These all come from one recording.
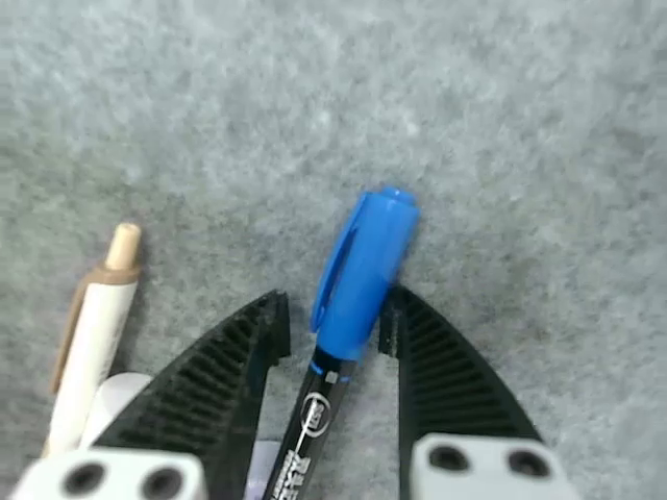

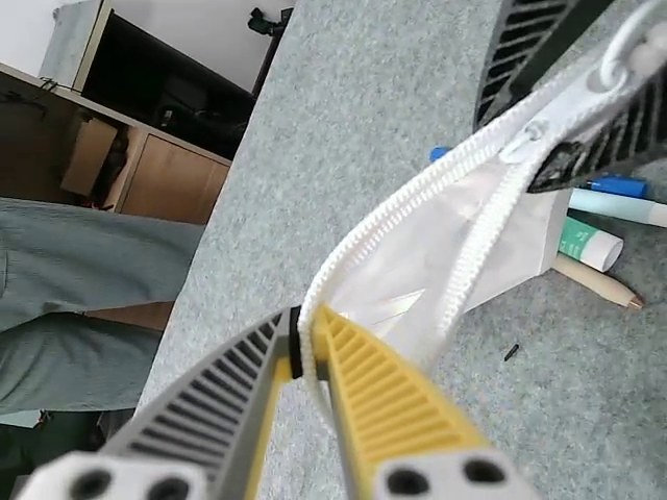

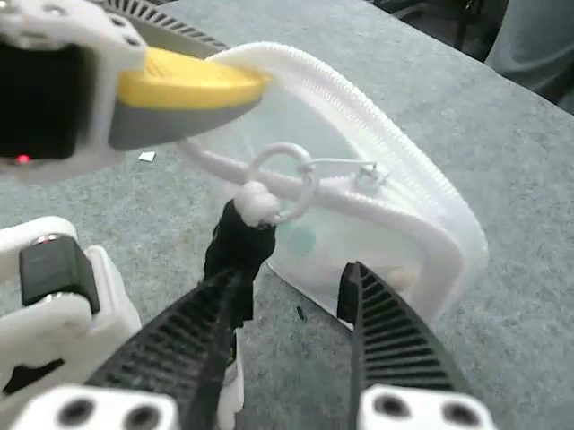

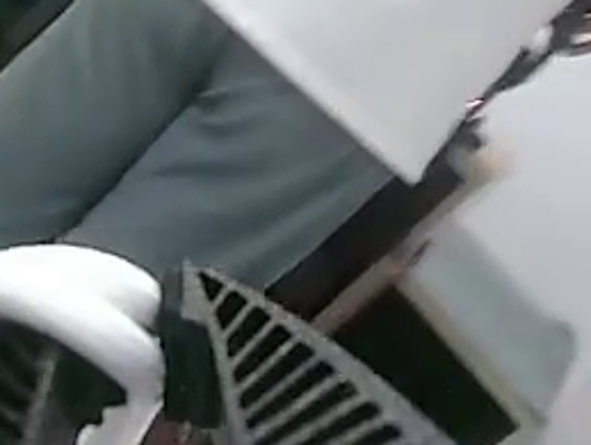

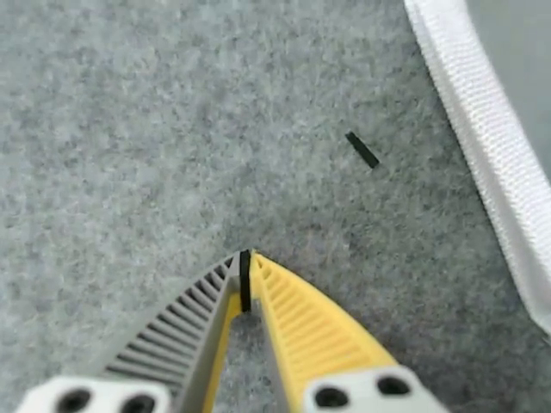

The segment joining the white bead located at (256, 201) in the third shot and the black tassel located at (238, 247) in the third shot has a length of 1.8 cm.
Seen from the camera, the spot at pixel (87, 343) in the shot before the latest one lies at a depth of 11.8 cm.
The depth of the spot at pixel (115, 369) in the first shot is 13.6 cm.
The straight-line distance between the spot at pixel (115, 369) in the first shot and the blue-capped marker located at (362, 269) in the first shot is 7.9 cm.
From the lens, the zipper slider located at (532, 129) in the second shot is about 12.7 cm away.
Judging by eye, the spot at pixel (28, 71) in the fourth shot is 95.4 cm from the camera.
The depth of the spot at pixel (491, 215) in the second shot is 12.9 cm.
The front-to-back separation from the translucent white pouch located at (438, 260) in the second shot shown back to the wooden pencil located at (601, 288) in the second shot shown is 9.0 cm.
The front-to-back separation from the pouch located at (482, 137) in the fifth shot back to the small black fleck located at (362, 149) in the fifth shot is 2.0 cm.
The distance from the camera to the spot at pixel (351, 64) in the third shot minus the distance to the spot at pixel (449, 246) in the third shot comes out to 36.4 cm.
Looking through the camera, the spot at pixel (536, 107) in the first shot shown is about 10.5 cm away.
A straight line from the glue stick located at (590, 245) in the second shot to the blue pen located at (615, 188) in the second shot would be 3.0 cm long.
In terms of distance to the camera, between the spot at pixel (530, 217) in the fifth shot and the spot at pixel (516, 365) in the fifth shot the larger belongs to the spot at pixel (516, 365) in the fifth shot.
